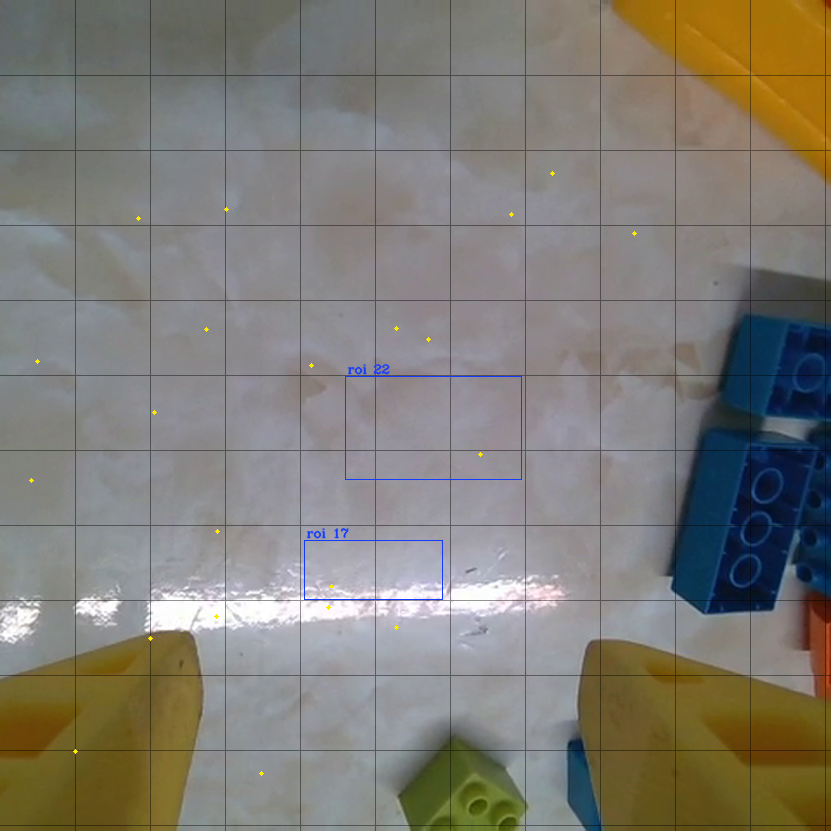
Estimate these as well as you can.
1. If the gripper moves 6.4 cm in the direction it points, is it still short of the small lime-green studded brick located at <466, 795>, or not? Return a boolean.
True
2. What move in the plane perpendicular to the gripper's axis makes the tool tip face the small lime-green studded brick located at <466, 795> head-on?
2.6 cm right; 14.7 cm down.
